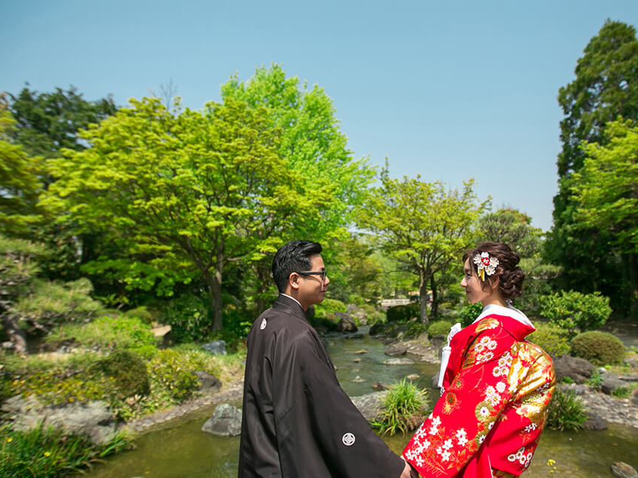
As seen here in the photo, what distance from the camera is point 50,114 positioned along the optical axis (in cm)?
1910

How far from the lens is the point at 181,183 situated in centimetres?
1197

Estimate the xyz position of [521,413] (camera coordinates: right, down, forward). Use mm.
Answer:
(1149, 987, 1823)

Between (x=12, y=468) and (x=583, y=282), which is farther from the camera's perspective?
(x=583, y=282)

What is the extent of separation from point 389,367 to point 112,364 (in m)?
8.04

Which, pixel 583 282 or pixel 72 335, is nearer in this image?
pixel 72 335

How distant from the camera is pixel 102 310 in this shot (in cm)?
959

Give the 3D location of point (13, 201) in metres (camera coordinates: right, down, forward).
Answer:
(-6.81, -0.85, 9.01)

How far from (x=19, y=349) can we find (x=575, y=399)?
1227 centimetres

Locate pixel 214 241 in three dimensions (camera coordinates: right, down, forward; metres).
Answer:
(-3.62, 0.07, 13.22)

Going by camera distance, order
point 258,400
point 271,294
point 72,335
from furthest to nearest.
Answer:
point 271,294
point 72,335
point 258,400

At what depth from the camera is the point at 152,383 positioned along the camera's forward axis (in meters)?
8.32

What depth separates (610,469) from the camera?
14.4ft

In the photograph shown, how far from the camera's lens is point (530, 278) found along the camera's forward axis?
55.7 feet

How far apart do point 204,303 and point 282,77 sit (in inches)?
436

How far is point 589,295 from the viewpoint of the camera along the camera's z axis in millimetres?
11078

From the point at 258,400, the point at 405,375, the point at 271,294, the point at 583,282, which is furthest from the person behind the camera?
the point at 583,282

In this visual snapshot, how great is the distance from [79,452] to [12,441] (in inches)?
31.7

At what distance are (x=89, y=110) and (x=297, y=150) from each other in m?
12.0

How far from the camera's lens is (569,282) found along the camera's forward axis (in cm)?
1850

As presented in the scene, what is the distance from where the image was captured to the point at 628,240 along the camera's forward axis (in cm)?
1502

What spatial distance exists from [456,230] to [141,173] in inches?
527

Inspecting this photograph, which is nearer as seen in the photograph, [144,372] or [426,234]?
[144,372]
